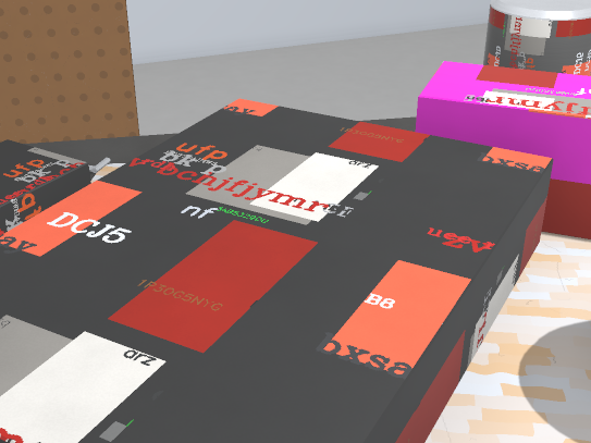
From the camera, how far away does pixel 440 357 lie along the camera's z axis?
327 mm

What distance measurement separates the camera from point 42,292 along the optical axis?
33.9 cm

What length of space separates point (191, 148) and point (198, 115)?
232.9 centimetres

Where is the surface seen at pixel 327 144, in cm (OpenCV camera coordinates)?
(1.8, -4.5, 47.7)

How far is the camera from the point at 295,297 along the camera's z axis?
336mm

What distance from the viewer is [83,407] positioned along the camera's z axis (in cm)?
27.6

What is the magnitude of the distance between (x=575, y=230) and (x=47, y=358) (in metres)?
0.323

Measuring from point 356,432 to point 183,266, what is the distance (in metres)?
0.125

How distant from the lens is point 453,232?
384 mm

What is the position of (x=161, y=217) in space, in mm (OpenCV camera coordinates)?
(-65, -2, 398)

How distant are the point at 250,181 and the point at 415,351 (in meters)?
0.162

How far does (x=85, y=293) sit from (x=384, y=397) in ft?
0.443

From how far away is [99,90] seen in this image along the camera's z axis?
1.923 meters

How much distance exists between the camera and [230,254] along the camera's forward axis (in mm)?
367

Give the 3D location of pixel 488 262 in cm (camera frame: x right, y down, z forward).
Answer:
(8.6, 1.9, 36.7)

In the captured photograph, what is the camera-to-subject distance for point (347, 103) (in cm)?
286.2

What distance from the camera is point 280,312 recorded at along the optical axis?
0.326 meters
